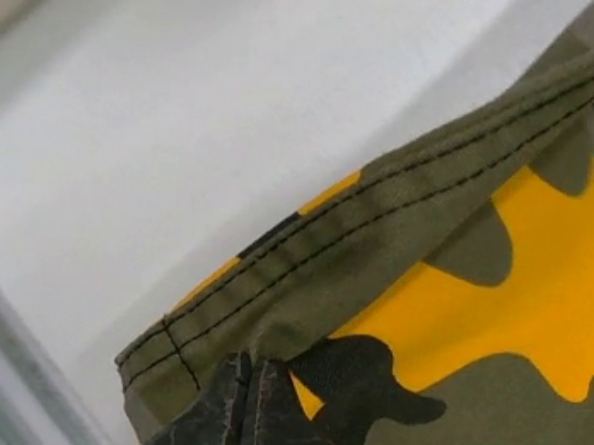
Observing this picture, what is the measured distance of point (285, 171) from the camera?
23.3cm

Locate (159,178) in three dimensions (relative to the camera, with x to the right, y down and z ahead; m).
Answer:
(-0.048, -0.015, 0.238)

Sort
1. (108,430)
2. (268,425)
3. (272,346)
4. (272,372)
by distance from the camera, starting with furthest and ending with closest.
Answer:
(108,430) → (272,346) → (272,372) → (268,425)

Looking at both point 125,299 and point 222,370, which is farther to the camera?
point 125,299

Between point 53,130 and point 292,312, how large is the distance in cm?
11.9

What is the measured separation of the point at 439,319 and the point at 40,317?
14.0cm

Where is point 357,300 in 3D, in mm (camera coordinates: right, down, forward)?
(18, 24, 200)

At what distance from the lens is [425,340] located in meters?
0.207

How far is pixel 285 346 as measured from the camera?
0.193 meters

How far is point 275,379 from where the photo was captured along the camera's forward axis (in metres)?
0.124

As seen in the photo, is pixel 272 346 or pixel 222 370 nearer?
pixel 222 370

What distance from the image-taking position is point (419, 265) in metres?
0.208

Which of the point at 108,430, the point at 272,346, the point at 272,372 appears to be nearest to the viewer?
the point at 272,372

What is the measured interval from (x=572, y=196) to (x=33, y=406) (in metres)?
0.206

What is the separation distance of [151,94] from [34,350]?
0.102m

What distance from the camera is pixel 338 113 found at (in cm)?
23.3

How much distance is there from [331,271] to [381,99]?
69 mm

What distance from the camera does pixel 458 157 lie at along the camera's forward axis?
0.199m

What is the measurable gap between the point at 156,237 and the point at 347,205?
0.078 metres

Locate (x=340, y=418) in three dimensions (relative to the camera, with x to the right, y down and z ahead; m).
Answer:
(0.013, 0.060, 0.201)

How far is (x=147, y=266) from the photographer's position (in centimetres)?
23.4

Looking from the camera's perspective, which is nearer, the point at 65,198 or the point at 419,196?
the point at 419,196

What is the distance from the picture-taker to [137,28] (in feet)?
0.812
